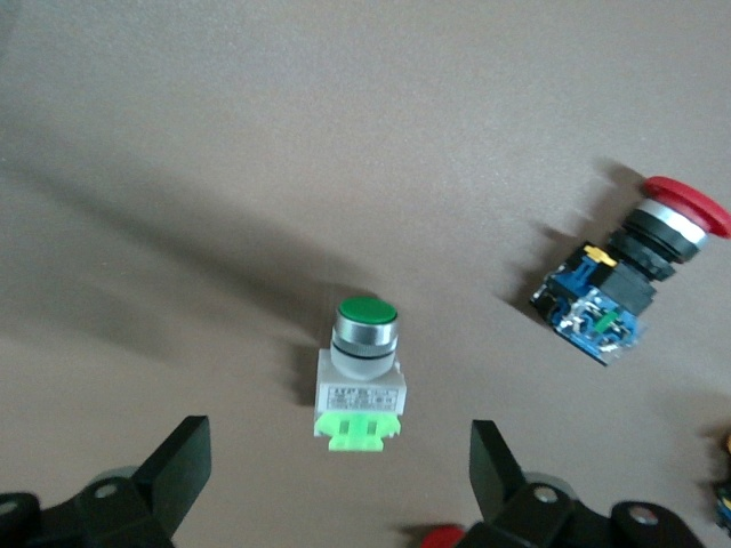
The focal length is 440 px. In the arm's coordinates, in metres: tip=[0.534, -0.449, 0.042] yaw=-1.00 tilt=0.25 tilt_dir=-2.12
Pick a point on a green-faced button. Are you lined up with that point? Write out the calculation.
Green-faced button: pixel (360, 371)
Spot straight below the gripper: (338, 414)
Offset right in the picture ≈ 0.010 m
Offset up in the picture ≈ 0.019 m
Picture right, in the arm's axes = (cos(yaw), sin(yaw)) = (cos(-1.00), sin(-1.00)) = (0.540, -0.841)
Picture up, in the arm's axes = (-sin(yaw), cos(yaw)) = (0.841, 0.540)
Move = offset right · picture right + offset up · picture up = 0.010 · (0.540, -0.841) + 0.019 · (0.841, 0.540) = (0.021, 0.002) m
New position = tip + move = (0.534, -0.449) + (0.021, 0.002) = (0.555, -0.447) m
Length of the move = √(0.021² + 0.002²) = 0.021 m
Lined up (within 0.02 m)? 0.021 ≥ 0.02, so no
